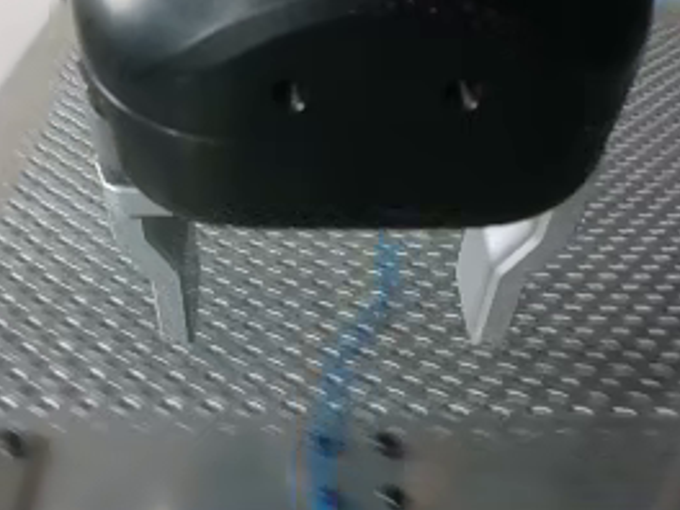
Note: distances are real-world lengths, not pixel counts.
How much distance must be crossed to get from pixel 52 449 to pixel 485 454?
19.9cm

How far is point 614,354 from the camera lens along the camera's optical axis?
428mm

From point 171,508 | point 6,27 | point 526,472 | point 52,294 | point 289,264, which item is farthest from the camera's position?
point 6,27

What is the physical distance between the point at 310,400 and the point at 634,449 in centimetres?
15.2

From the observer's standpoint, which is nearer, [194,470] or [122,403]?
[194,470]

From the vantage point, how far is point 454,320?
1.453 ft

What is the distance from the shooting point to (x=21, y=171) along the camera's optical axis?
0.55 m

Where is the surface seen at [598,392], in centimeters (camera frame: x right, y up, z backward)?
(12.9, -6.9, -40.2)

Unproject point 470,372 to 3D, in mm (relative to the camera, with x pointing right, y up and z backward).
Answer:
(67, -61, -409)

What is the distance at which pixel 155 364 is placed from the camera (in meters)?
0.40

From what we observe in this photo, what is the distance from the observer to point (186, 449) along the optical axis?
1.157 ft

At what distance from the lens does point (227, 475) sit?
1.123 feet

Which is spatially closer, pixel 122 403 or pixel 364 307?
pixel 122 403

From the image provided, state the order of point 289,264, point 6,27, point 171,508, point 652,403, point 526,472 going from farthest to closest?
1. point 6,27
2. point 289,264
3. point 652,403
4. point 526,472
5. point 171,508

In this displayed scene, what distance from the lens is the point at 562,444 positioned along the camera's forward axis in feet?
1.22

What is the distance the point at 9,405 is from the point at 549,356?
10.92 inches

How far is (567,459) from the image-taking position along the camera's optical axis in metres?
0.36

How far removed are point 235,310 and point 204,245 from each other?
6.8 centimetres

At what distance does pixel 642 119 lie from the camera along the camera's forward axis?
673 millimetres

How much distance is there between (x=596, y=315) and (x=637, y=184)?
16.9 centimetres

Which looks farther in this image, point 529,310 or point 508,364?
point 529,310

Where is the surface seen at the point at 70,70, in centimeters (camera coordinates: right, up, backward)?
(-24.3, 16.6, -69.8)

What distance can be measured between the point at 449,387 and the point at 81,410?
0.599ft
